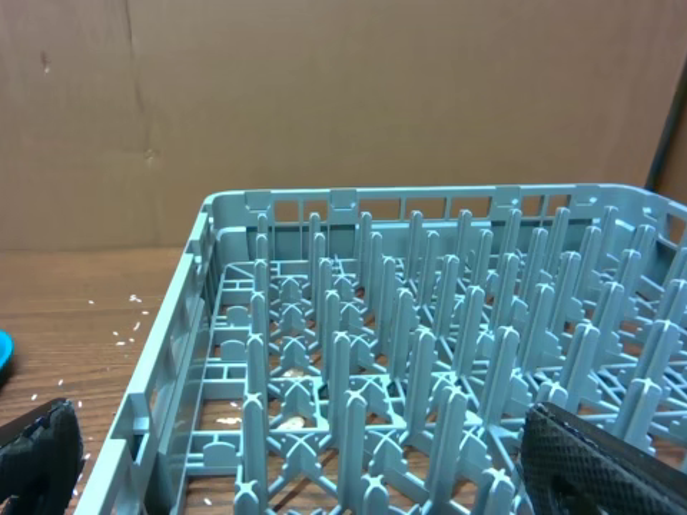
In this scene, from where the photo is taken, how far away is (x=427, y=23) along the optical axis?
54.0 cm

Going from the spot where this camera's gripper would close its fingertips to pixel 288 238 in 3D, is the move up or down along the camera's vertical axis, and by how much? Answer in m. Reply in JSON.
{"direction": "up", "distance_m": 0.056}

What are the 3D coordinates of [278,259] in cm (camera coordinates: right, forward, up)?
(-7.5, 52.2, -0.2)

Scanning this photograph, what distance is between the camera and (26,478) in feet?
0.24

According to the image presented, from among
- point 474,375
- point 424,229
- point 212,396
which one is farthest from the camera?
point 424,229

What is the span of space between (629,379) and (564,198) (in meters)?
0.25

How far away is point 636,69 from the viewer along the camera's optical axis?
601 mm

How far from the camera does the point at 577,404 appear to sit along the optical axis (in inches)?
13.35

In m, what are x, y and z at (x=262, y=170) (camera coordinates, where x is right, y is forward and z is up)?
(-0.104, 0.586, 0.111)

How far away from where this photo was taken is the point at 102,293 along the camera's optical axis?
49.0cm

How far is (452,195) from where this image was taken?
20.75 inches

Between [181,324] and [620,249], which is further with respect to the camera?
[620,249]

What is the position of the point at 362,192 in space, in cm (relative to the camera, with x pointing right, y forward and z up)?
(2.0, 51.6, 7.2)

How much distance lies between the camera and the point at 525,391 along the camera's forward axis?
33.7cm

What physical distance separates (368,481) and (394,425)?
0.252 ft

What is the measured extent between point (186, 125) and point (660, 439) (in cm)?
54.1

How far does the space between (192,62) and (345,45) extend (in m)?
0.18

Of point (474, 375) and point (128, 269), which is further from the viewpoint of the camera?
point (128, 269)

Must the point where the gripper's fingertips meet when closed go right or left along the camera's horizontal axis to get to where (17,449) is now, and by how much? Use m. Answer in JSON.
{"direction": "left", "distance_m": 0.043}

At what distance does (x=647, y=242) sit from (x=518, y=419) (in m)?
0.30

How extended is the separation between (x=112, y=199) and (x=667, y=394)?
607 millimetres

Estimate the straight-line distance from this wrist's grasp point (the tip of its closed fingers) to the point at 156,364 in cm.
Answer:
16.5

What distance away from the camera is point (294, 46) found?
20.76 inches

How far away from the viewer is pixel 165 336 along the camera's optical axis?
0.25m

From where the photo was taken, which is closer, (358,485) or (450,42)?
(358,485)

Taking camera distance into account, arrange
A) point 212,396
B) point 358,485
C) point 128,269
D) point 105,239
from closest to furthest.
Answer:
1. point 358,485
2. point 212,396
3. point 128,269
4. point 105,239

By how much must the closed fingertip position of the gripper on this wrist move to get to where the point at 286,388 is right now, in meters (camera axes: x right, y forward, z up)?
(-0.034, 0.254, -0.064)
